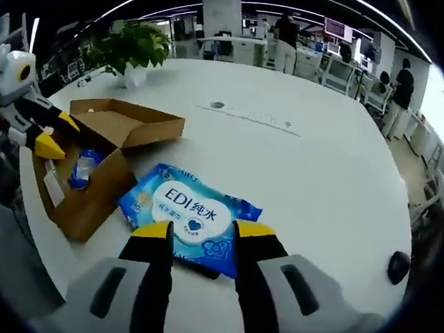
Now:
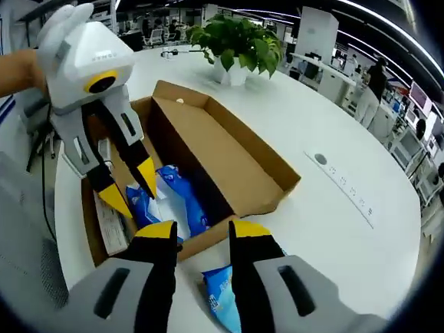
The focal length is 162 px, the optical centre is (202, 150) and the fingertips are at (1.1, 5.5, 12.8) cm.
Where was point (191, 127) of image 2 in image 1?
[98, 122]
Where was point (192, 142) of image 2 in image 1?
[96, 127]
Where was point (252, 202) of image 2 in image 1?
[137, 142]
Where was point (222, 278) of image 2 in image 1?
[130, 199]
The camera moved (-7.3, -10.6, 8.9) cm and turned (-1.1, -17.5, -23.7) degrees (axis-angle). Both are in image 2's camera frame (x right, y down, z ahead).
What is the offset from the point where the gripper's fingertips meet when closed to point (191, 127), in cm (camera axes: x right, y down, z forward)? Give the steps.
In image 1: (98, 122)
Lens distortion: too large to triangulate
Depth by eye ≈ 28.2 cm
Right of the camera = (x - centre x) · depth / focal length = (191 - 202) · 28.2 / 162 = -1.9 cm
Down from the camera = (y - centre y) · depth / focal length = (127 - 150) · 28.2 / 162 = -4.0 cm
From the fingertips = (right, down, depth) - fingertips = (-1.9, -4.0, 28.2) - (1.1, 5.5, 12.8) = (-3.0, -9.5, 15.4) cm
If I closed now, would that point be between the fingertips? no
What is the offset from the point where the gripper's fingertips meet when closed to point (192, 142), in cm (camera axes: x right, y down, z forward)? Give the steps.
In image 1: (96, 127)
Lens distortion: too large to triangulate
Depth by eye ≈ 23.5 cm
Right of the camera = (x - centre x) · depth / focal length = (192 - 202) · 23.5 / 162 = -1.5 cm
Down from the camera = (y - centre y) · depth / focal length = (142 - 150) · 23.5 / 162 = -1.2 cm
From the fingertips = (right, down, depth) - fingertips = (-1.5, -1.2, 23.5) - (1.1, 5.5, 12.8) = (-2.6, -6.7, 10.7) cm
If I closed now, would that point be between the fingertips? no
